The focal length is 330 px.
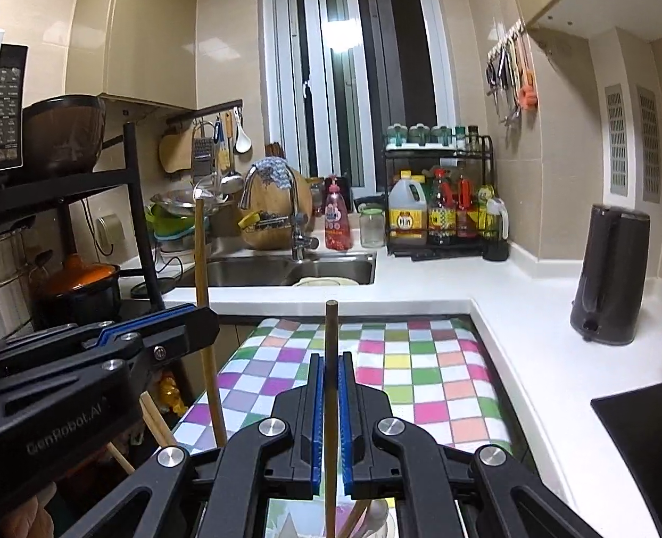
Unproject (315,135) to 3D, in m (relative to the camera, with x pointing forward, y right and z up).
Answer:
(1.306, -0.063, 0.567)

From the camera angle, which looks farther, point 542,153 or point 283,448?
point 542,153

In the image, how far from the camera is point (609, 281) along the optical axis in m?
0.405

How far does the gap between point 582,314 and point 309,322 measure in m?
0.588

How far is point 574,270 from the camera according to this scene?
71.9cm

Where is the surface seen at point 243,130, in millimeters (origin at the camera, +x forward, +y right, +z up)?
(1230, -358, 575)

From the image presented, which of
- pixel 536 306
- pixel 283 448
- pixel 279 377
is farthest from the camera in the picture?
pixel 536 306

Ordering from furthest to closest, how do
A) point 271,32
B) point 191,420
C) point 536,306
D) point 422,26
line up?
point 271,32
point 422,26
point 536,306
point 191,420

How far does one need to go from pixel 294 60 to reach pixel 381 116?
1.558ft

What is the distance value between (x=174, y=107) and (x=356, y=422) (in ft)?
4.619

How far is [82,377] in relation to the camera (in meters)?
0.066

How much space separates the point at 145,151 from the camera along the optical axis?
1.194 metres

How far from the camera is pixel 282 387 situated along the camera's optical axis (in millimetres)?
520

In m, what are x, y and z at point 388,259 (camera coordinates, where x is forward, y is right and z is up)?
(1.051, 0.185, 0.030)

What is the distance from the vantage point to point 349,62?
3.887ft

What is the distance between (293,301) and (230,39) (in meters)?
1.186

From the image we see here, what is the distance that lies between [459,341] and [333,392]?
1.859 feet

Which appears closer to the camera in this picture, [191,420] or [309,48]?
[191,420]

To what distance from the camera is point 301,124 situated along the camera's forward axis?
1318 mm

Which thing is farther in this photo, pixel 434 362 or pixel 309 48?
pixel 309 48

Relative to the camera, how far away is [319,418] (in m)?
0.082

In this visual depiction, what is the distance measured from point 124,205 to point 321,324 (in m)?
0.947

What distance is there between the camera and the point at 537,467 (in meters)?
0.275
